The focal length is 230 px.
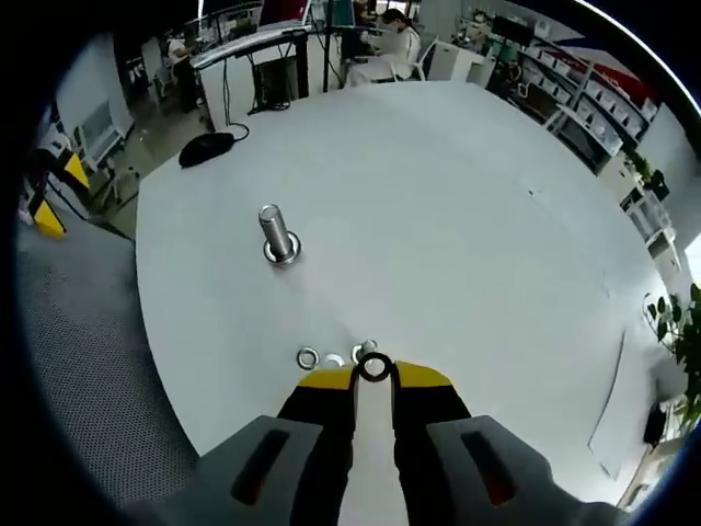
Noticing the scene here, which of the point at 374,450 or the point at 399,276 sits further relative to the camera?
the point at 399,276

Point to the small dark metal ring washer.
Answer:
(374, 367)

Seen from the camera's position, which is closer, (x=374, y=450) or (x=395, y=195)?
(x=374, y=450)

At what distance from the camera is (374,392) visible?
0.558 ft

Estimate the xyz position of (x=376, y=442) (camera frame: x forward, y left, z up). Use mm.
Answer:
(148, -10, -150)

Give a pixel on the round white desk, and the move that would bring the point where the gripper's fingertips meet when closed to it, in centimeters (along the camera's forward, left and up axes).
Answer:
[460,218], offset (14.2, -11.0, 10.9)

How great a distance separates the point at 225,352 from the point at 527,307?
0.323 meters

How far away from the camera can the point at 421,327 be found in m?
0.201

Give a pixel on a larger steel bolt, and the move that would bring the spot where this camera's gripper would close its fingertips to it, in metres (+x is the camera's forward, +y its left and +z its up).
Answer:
(277, 233), offset (0.056, 0.084, 0.078)

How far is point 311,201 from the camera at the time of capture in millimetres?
265

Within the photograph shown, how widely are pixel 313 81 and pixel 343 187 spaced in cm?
217.5

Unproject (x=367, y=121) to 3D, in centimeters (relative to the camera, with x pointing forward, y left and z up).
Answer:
(37.6, -0.6, 26.2)

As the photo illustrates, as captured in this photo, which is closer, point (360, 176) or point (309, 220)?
point (309, 220)

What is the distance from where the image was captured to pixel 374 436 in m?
0.150

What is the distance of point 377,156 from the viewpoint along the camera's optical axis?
0.319 metres

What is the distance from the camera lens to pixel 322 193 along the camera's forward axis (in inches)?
10.71

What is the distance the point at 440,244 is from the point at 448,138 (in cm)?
25.8

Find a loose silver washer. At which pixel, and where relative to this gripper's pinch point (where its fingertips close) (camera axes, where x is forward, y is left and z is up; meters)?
[308,357], offset (0.053, 0.059, -0.027)

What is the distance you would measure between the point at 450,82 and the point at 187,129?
261.3 cm

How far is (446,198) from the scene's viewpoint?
28.5 cm

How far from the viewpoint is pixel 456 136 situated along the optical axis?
38.2 cm
